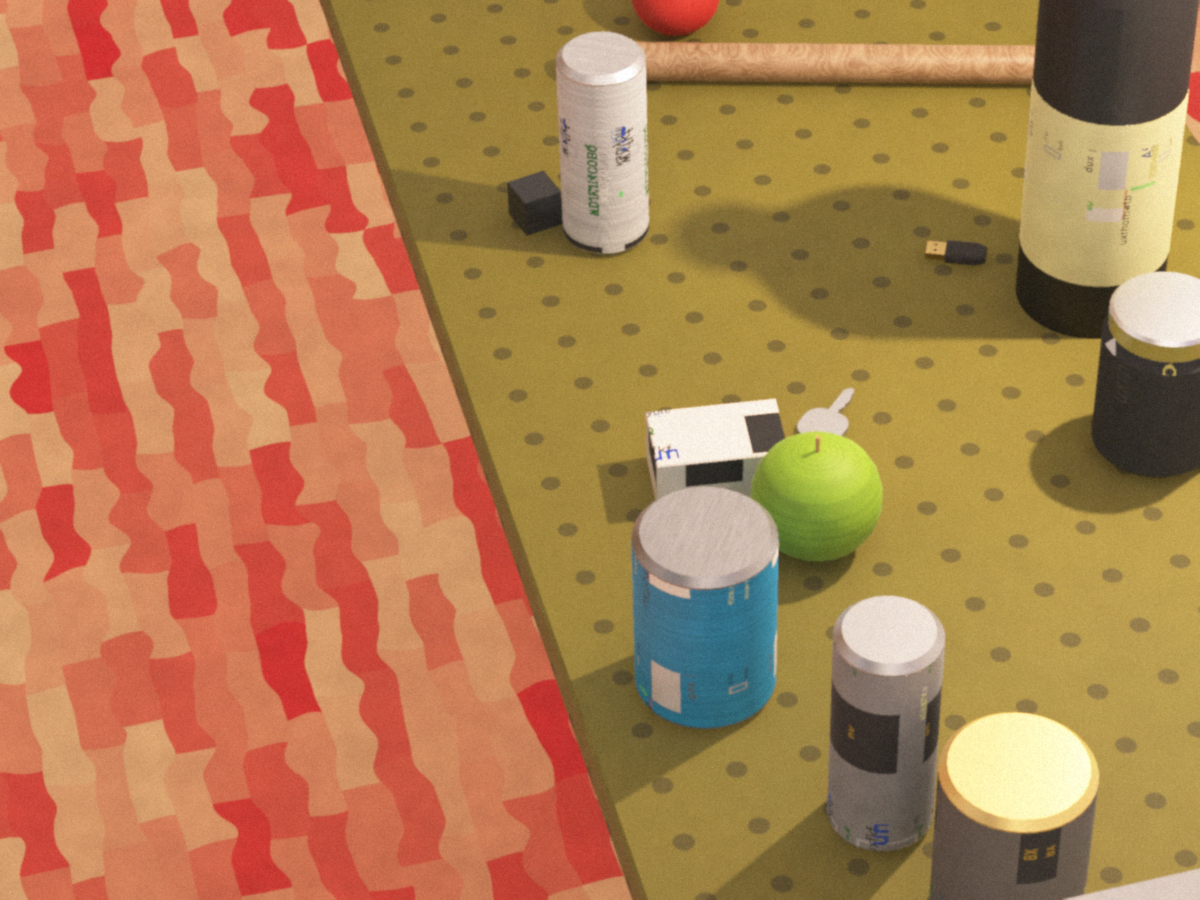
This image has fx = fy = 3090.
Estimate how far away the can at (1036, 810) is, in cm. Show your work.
Actual size ~ 7.2 cm
Edge pixels: (936, 803), (1094, 814)
Size in pixels = sqrt((1094 - 936)**2 + (814 - 803)**2) = 158 px
Distance from the camera = focal length * actual size / size in pixels = 3090 * 7.2 / 158 = 140.8 cm
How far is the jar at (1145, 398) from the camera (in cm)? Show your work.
Actual size ~ 11.3 cm
Edge pixels: (1145, 274), (1145, 476)
Size in pixels = 476 - 274 = 202 px
Distance from the camera = focal length * actual size / size in pixels = 3090 * 11.3 / 202 = 172.9 cm
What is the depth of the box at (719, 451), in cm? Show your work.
Actual size ~ 6.9 cm
Edge pixels: (647, 459), (772, 446)
Size in pixels = sqrt((772 - 647)**2 + (459 - 446)**2) = 126 px
Distance from the camera = focal length * actual size / size in pixels = 3090 * 6.9 / 126 = 169.2 cm
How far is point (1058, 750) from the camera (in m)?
1.44
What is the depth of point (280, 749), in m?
2.71
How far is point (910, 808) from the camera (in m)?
1.52
